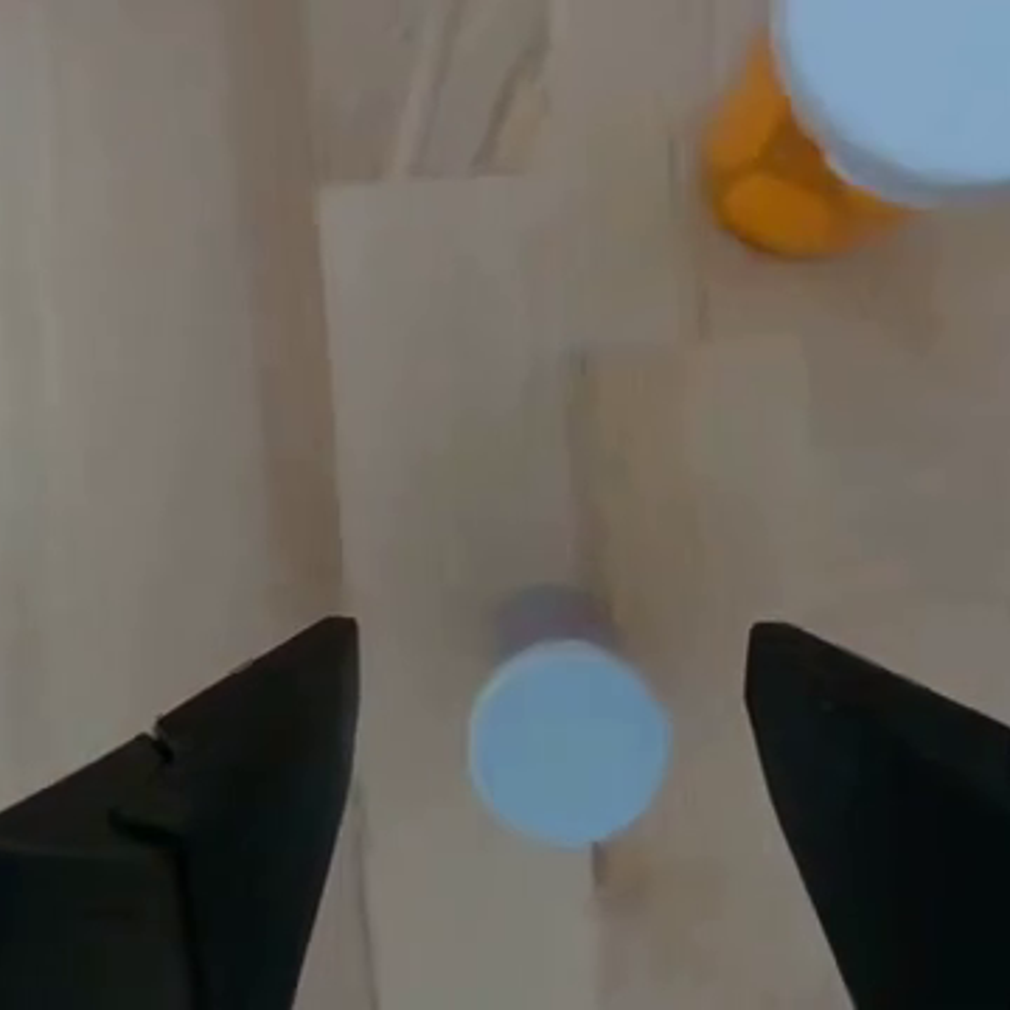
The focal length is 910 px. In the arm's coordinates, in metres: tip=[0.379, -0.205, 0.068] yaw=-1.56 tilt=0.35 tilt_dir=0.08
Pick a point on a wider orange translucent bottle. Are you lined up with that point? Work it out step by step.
Wider orange translucent bottle: pixel (901, 127)
Spot straight below the gripper: (563, 660)
Offset right in the picture ≈ 0.040 m
Offset up in the picture ≈ 0.065 m
Picture right, in the arm's axes = (cos(yaw), sin(yaw)) = (cos(-1.56), sin(-1.56)) = (0.011, -1.000)
Picture up, in the arm's axes = (-sin(yaw), cos(yaw)) = (1.000, 0.011)
Move = offset right * picture right + offset up * picture up = 0.040 * (0.011, -1.000) + 0.065 * (1.000, 0.011) = (0.065, -0.039) m
New position = tip + move = (0.379, -0.205) + (0.065, -0.039) = (0.444, -0.244) m
Distance to move = sqrt(0.065^2 + (-0.039)^2) = 0.076 m
Lined up (within 0.02 m)? 0.076 >= 0.02, so no
